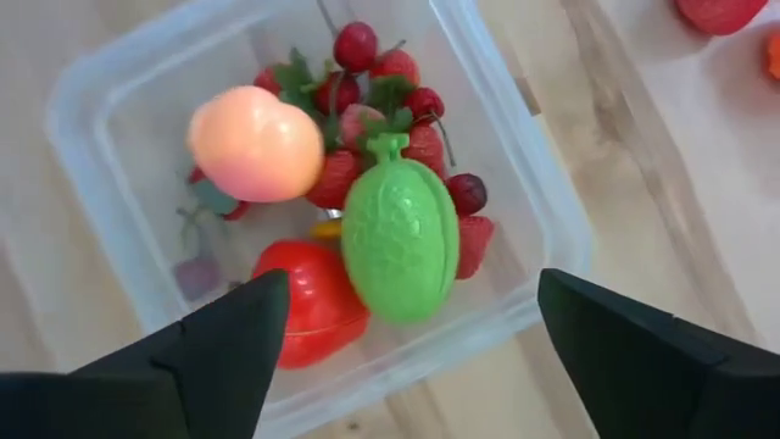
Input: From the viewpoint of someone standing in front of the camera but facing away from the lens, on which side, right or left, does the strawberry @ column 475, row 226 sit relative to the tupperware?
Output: Right.
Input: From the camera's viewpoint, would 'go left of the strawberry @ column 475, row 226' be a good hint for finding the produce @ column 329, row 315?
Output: Yes.
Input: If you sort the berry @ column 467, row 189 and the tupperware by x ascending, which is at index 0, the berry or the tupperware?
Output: The tupperware.
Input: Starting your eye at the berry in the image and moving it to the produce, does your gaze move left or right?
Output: Left.
